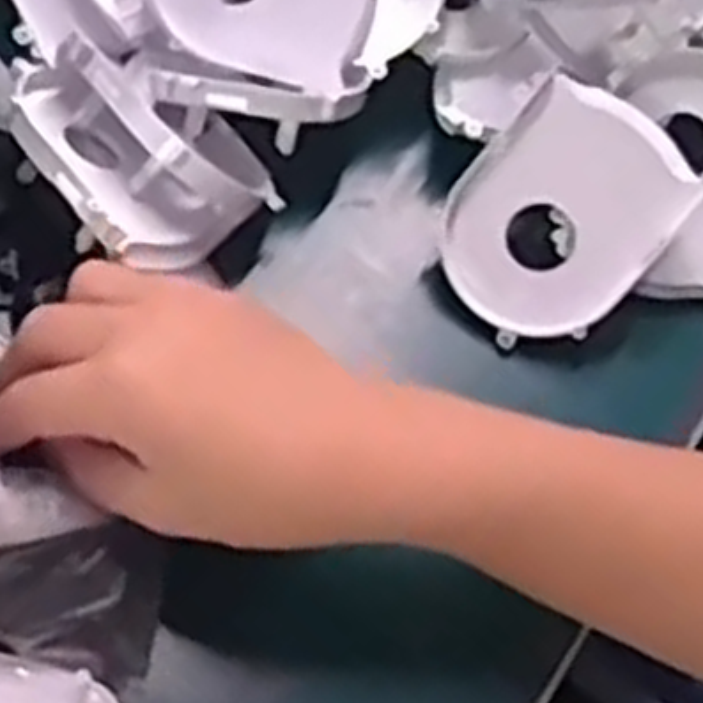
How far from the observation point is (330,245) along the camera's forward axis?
499mm

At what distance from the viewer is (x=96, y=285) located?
42.0cm

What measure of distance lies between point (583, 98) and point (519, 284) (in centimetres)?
6.5

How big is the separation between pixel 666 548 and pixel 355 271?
0.491ft

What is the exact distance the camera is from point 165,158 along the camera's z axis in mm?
446

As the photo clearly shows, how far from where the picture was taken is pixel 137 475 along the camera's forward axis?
1.280 ft

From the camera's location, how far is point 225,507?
38.9cm

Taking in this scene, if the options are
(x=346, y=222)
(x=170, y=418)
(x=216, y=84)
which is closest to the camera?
(x=170, y=418)

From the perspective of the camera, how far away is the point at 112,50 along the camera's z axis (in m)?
0.49

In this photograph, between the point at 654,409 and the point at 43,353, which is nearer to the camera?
the point at 43,353

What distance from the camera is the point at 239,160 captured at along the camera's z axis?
0.49 m

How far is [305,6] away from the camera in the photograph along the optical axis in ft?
1.58

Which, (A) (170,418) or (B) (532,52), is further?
(B) (532,52)

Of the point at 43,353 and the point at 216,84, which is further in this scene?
the point at 216,84

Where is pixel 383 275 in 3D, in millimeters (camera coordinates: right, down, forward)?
(11, -27, 498)

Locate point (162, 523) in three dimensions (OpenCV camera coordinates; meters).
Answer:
(-0.053, 0.048, 0.395)

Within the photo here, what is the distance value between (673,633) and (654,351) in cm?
11.9

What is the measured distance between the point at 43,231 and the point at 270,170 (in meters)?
0.08

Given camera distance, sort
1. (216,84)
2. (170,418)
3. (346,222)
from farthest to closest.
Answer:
(346,222) → (216,84) → (170,418)

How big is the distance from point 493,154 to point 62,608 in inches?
8.22

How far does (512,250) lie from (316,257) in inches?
2.67

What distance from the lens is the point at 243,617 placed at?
0.44 m

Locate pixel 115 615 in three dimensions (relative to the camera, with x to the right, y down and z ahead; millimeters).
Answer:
(-70, 78, 416)
